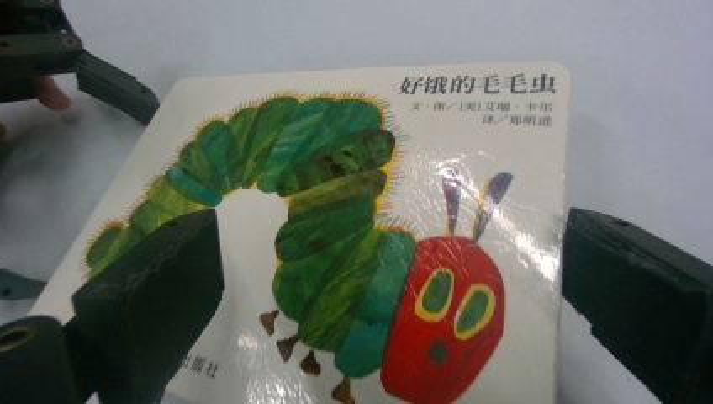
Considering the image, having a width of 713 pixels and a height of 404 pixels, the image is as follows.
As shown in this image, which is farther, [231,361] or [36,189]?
[36,189]

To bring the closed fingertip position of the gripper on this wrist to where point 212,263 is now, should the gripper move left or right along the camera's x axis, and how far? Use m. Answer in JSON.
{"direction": "left", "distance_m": 0.041}

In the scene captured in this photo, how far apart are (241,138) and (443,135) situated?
8.8 centimetres

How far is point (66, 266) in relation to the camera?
0.145 metres

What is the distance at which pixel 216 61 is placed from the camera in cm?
21.1

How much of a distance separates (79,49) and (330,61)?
122 mm

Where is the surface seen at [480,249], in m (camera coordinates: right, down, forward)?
(0.032, 0.012, 0.093)

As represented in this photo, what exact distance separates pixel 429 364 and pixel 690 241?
0.100m

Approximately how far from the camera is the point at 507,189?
0.320 feet

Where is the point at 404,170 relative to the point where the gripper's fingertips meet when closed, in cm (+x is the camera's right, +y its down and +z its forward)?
(0.6, -1.6, 0.2)

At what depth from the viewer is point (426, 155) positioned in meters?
0.114

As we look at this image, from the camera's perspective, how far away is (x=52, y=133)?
212 mm

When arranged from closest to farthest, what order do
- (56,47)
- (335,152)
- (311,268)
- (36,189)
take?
(311,268) → (335,152) → (56,47) → (36,189)

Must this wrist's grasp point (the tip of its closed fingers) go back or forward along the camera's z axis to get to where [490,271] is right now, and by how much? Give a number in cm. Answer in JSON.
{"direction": "back", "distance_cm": 2.2}

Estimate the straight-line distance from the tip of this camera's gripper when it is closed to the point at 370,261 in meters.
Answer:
0.016

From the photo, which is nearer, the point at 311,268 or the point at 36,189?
the point at 311,268

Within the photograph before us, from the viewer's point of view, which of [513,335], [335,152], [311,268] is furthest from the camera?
[335,152]

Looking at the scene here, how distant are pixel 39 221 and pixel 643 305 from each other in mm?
240

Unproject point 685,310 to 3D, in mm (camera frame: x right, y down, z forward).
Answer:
(55, 18, 60)

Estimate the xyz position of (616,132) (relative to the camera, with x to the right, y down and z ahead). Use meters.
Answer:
(0.101, -0.027, 0.141)

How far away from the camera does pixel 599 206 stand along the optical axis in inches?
5.08

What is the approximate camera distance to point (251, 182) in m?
0.141

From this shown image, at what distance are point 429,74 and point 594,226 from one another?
82 mm

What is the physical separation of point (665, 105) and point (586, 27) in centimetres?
5.2

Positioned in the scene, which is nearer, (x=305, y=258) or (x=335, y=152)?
(x=305, y=258)

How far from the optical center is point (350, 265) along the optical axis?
0.334 feet

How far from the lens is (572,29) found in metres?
0.169
